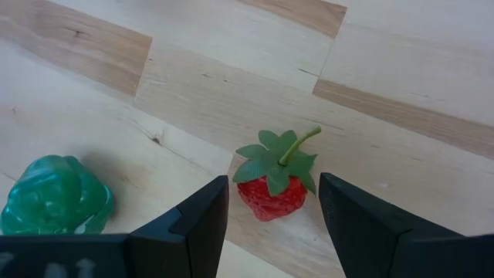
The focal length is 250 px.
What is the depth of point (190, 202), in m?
0.078
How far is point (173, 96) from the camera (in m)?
0.147
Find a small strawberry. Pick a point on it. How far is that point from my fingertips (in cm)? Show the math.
Where the fingertips would meet: at (272, 185), depth ≈ 11.0 cm
Small strawberry: at (273, 180), depth ≈ 10.3 cm
Ahead = object depth - fingertip depth = 10.3 - 11.0 = -0.7 cm
Right of the fingertips ≈ 0.0 cm
Down from the fingertips ≈ -0.3 cm
Total distance = √(ahead² + right² + down²) = √((-0.7)² + 0.0² + (-0.3)²) = 0.8 cm
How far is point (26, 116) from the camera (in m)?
0.184
